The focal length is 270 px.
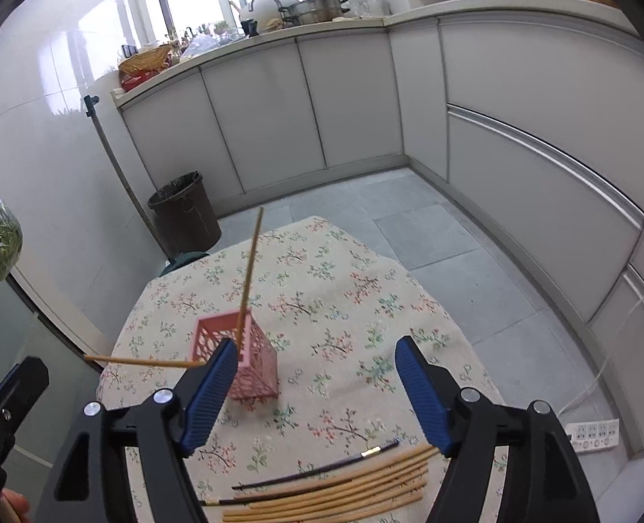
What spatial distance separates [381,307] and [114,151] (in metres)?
1.109

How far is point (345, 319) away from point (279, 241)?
231 millimetres

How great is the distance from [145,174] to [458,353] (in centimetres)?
132.3

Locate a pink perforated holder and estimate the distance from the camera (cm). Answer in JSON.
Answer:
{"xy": [244, 356], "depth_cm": 25.1}

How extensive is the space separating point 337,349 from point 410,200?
89.2 cm

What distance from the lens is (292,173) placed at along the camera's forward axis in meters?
1.219

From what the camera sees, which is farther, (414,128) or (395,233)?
(414,128)

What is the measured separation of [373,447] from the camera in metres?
0.238

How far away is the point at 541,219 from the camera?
0.519 meters

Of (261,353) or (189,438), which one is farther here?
(261,353)

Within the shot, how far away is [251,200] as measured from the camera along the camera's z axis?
1257 millimetres

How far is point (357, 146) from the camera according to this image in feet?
3.909

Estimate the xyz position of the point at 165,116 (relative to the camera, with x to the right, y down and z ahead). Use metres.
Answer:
(-0.667, -0.634, 0.887)

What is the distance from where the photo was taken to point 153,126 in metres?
0.897

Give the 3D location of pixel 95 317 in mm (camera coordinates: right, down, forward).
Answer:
(-634, 148, 539)

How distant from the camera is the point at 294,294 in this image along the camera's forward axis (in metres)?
0.423

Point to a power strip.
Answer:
[593, 435]

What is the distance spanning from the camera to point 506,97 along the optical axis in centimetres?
47.3

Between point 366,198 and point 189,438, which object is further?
point 366,198
